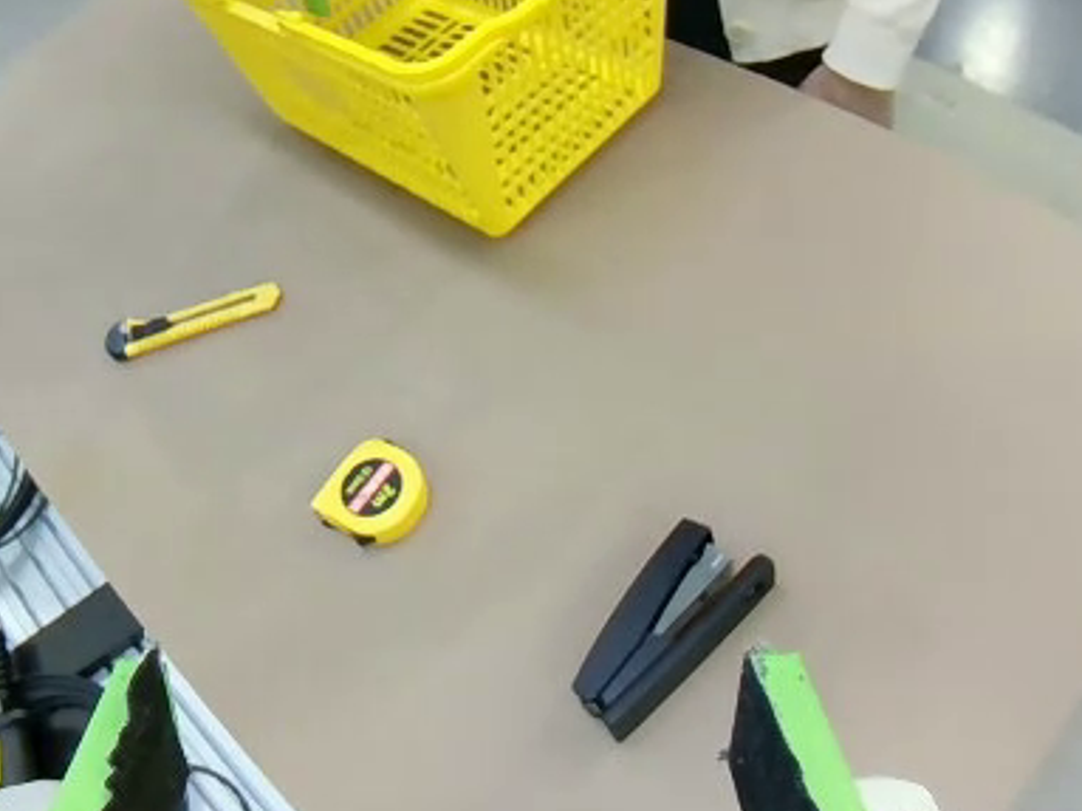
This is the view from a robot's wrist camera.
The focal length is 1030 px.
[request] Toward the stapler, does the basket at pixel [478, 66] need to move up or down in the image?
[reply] down
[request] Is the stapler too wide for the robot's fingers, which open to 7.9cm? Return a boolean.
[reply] false
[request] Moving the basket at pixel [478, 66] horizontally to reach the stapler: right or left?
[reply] right
